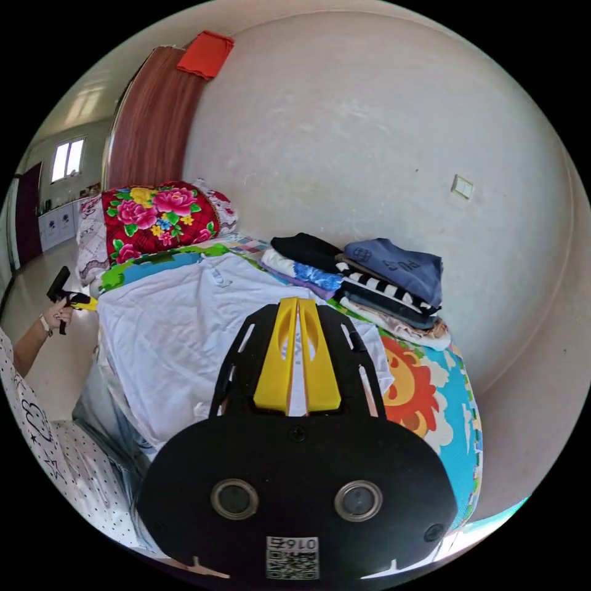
Query: Please determine whether point (257, 276) is closer to the camera than point (242, 201). Answer yes or no.
Result: Yes
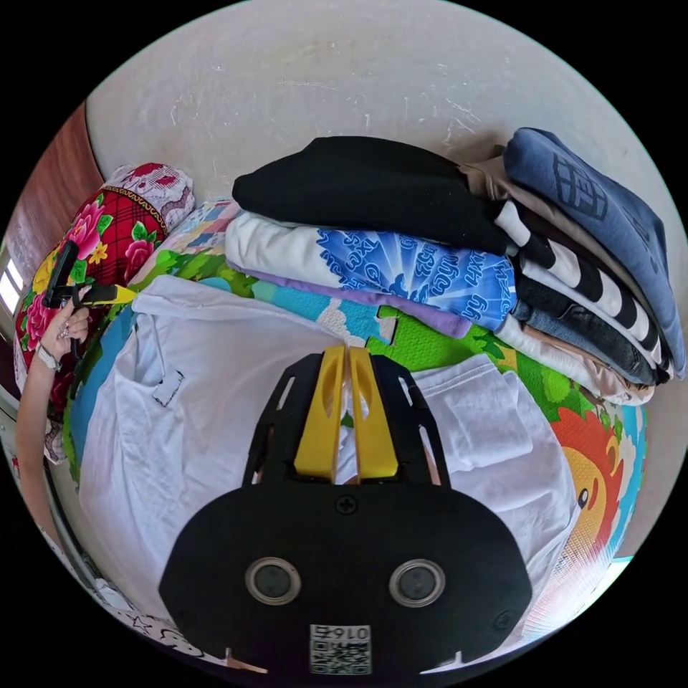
Query: Please determine whether point (441, 352) is closer to the camera than point (237, 418). Answer yes or no.
Result: No
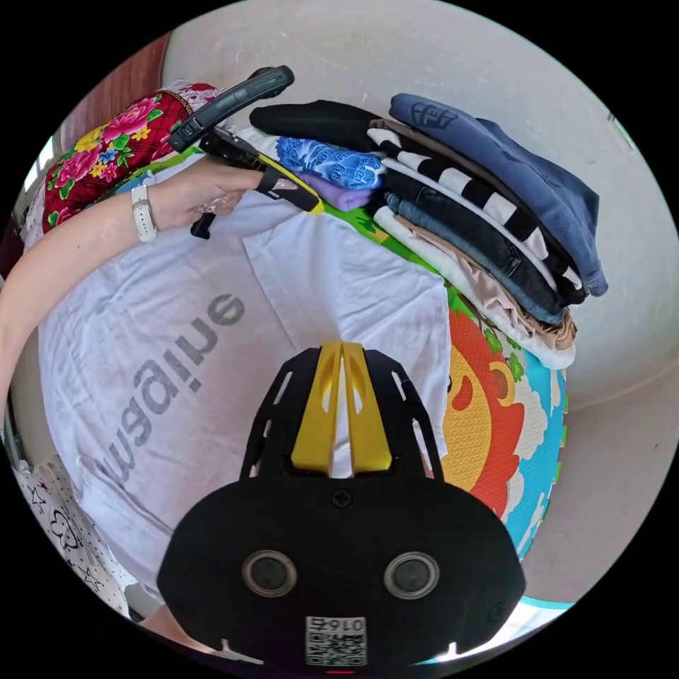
Query: Please determine whether point (468, 315) is closer to the camera than point (300, 312). Answer yes or no.
Result: No
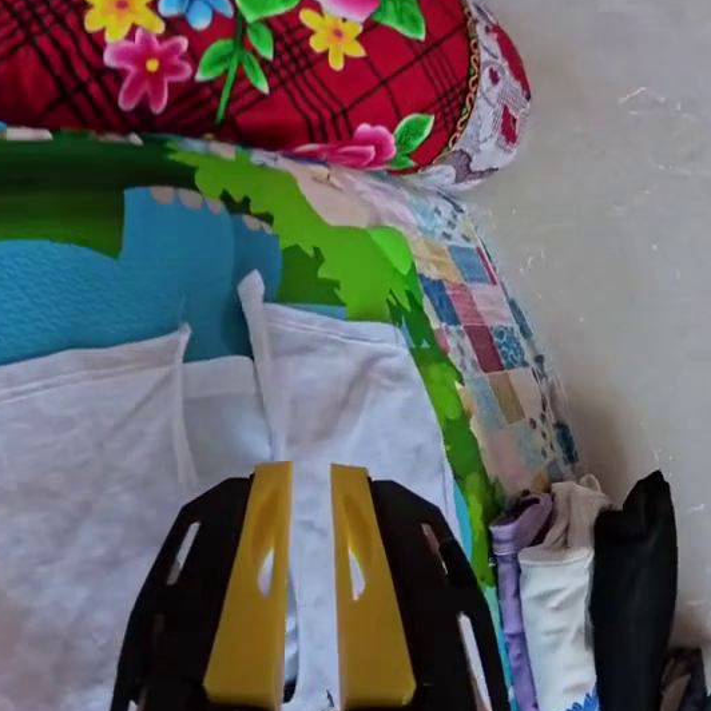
Query: Please determine whether point (175, 189) is closer to the camera than point (461, 396). Answer yes or no.
Result: Yes
